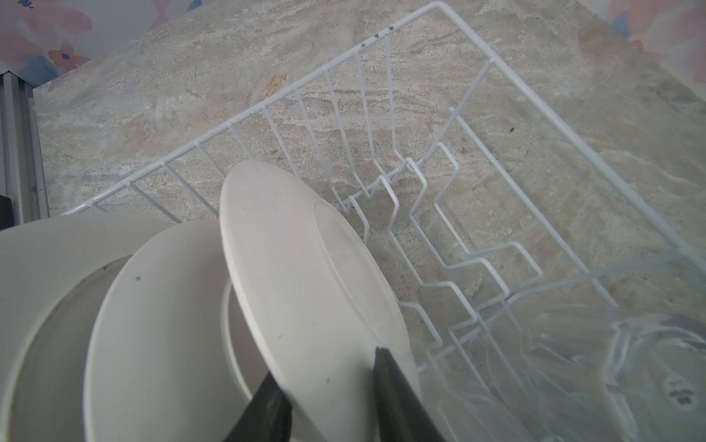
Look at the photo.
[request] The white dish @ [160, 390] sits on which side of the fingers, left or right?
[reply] Left.
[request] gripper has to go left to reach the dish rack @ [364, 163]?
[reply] No.
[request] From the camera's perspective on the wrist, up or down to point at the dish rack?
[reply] Up.
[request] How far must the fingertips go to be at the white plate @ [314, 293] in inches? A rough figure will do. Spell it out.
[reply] One inch.
